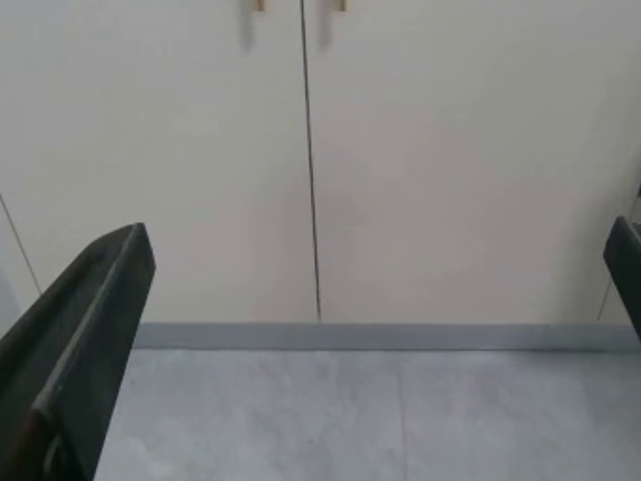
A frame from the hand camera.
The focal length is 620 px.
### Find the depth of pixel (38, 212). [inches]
Around 29.8 in.

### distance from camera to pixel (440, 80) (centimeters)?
Around 63.7 cm.

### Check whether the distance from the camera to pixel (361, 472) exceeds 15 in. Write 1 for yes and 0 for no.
1

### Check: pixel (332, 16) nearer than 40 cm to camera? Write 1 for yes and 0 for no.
0

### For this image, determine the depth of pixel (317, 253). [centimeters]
Around 78.3 cm.

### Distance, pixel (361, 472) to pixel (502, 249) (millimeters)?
Around 340 mm.

